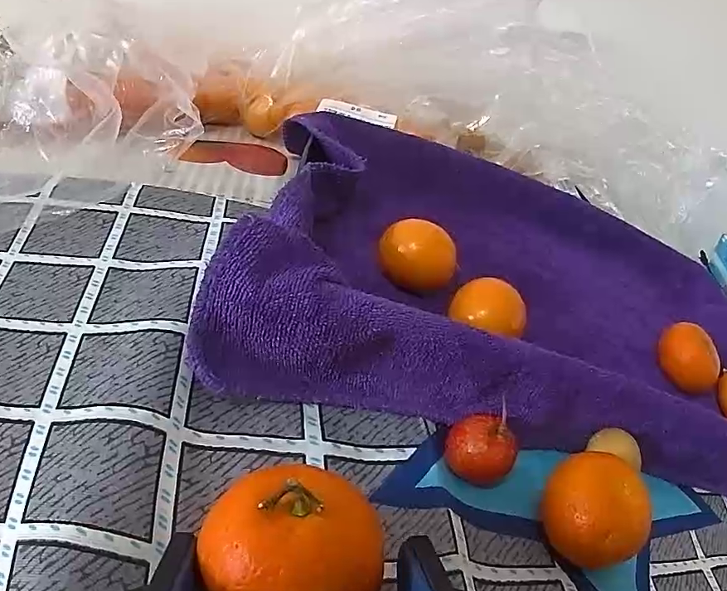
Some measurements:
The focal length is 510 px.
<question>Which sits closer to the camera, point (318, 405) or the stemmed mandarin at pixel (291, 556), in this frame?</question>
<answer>It's the stemmed mandarin at pixel (291, 556).</answer>
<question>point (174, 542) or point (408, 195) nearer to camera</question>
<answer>That would be point (174, 542).</answer>
